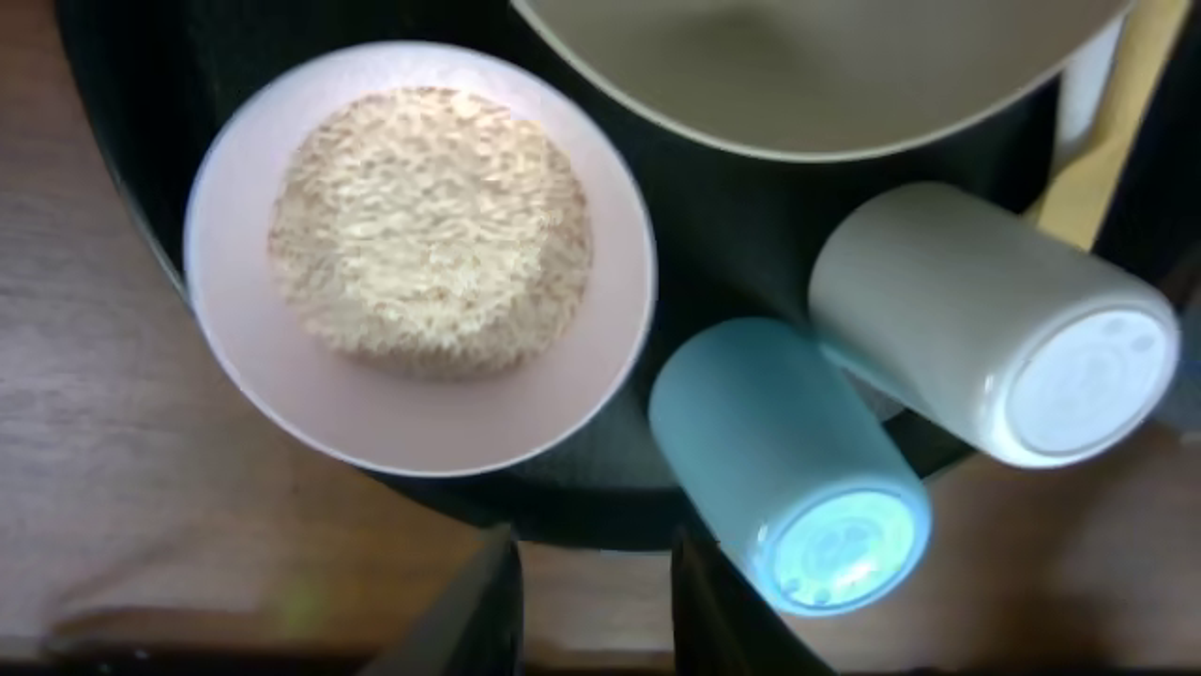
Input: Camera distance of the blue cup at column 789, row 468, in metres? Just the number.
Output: 0.174
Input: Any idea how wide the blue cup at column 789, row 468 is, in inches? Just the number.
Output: 2.5
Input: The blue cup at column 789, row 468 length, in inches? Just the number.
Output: 4.0
